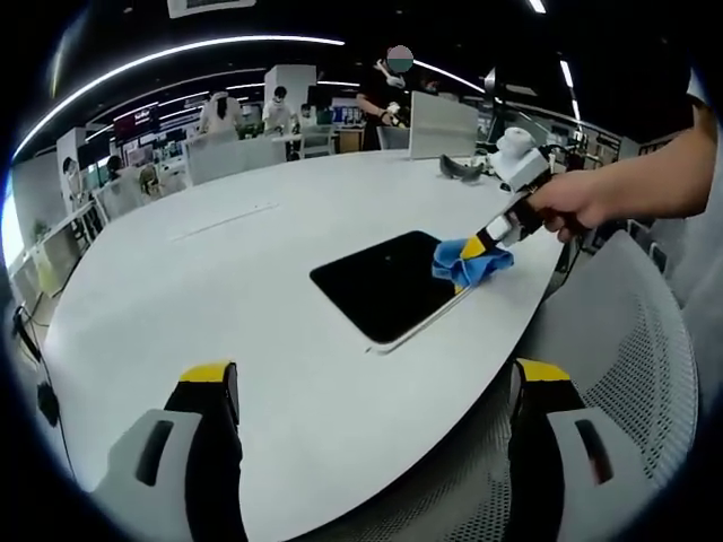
* **the big white desk near <205, 282> z distance from camera (centimetres):** 31.9
* **farther item, the spot at pixel <363, 158> vs the spot at pixel <270, 308>:** spot at pixel <363, 158>
* **the spot at pixel <339, 377> depth estimate (centimetres):** 21.4
* **the spot at pixel <297, 85>/the spot at pixel <284, 453> farther from lens:** spot at pixel <297, 85>
